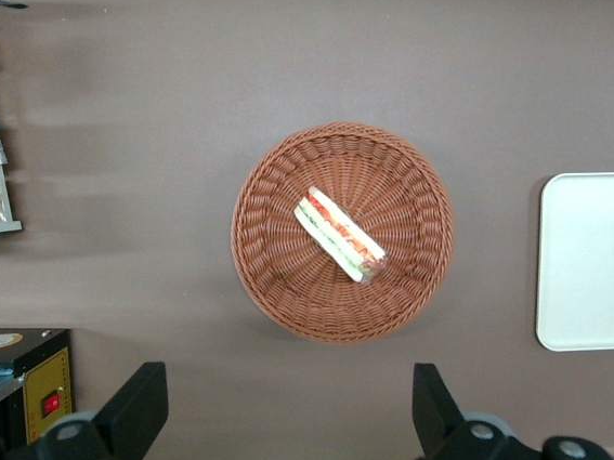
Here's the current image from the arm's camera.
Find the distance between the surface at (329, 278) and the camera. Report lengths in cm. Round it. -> 60 cm
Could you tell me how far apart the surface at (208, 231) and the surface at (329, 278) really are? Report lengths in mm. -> 188 mm
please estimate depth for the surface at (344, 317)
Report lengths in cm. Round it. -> 59 cm
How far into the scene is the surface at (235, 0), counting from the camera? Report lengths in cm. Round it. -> 58 cm
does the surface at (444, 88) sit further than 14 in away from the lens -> Yes
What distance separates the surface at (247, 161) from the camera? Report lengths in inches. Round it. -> 24 in
